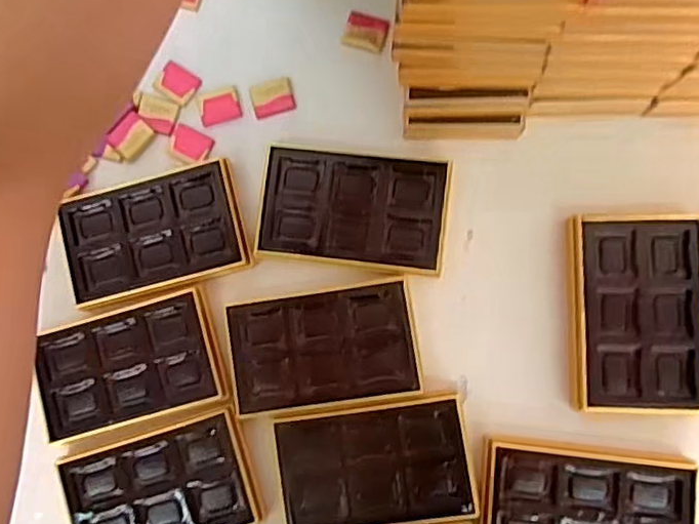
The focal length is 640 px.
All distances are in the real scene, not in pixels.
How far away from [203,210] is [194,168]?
0.045 metres

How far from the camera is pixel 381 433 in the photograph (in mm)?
551

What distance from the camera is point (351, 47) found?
2.011ft

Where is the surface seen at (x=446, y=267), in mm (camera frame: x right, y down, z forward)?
(87, 5, 591)

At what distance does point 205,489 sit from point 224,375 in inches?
3.97

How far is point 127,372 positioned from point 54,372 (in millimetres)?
70

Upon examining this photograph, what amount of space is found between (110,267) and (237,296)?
12.3 cm

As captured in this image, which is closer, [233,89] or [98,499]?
[98,499]

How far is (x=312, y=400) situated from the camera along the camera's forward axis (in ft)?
1.873

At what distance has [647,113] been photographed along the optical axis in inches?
22.79

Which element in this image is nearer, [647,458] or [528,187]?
[647,458]

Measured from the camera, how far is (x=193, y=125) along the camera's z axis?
2.011 feet

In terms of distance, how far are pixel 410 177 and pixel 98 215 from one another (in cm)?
29.0

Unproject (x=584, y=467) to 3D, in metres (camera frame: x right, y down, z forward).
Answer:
(0.194, 0.170, 0.541)

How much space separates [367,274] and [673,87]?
0.304 m

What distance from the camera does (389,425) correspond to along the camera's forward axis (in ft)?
1.804

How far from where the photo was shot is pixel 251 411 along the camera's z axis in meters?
0.567

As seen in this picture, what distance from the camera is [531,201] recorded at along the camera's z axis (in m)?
0.597

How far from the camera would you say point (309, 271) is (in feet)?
1.894

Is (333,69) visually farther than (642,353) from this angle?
Yes

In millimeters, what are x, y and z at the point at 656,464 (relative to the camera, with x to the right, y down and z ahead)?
(250, 165, 536)
